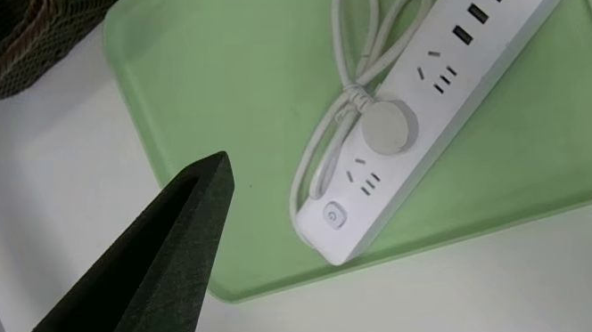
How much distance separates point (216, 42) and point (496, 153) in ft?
0.78

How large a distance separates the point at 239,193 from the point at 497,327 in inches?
9.18

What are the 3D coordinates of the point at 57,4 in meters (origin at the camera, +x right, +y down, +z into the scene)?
(-0.155, -0.107, 0.424)

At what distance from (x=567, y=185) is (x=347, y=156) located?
137 millimetres

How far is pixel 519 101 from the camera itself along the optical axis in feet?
1.07

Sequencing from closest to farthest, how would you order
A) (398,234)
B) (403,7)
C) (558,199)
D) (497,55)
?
(497,55) < (558,199) < (403,7) < (398,234)

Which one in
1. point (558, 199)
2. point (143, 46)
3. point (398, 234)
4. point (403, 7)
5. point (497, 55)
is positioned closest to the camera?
point (497, 55)

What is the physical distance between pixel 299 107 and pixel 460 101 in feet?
0.47

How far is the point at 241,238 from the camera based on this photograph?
49.7 cm

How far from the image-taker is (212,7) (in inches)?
18.31

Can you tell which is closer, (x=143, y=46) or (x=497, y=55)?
(x=497, y=55)

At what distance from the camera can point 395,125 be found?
33.2 cm

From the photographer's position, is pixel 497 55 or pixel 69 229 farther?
pixel 69 229

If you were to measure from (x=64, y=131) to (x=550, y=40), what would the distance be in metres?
0.49

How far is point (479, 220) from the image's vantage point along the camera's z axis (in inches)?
14.02

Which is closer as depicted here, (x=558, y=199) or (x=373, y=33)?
(x=558, y=199)

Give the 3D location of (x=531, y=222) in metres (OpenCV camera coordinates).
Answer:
(0.144, 0.035, 0.335)

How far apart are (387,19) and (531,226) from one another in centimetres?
15.7

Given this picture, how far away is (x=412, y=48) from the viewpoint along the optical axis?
0.33 meters

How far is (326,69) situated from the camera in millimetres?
409

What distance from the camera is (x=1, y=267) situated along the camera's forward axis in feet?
2.55

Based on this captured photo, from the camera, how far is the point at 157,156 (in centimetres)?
53.8

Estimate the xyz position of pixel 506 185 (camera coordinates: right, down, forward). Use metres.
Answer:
(0.129, 0.012, 0.340)
